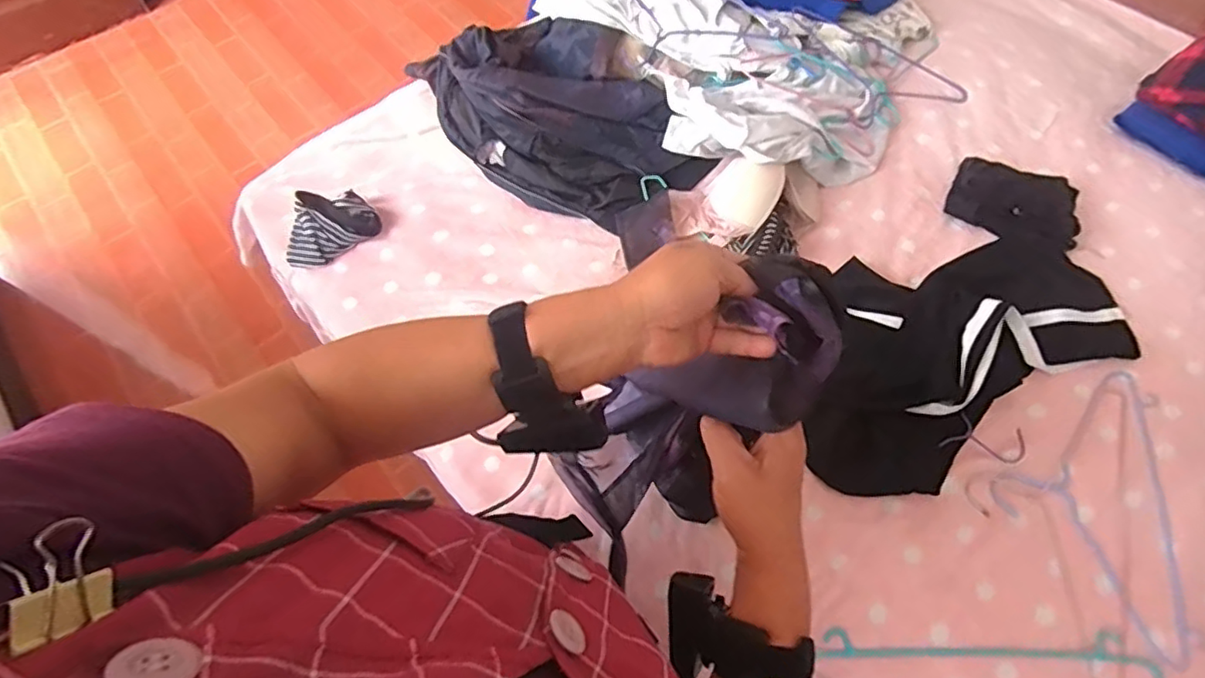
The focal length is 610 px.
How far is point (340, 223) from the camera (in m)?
1.015
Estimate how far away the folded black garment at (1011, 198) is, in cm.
104.7
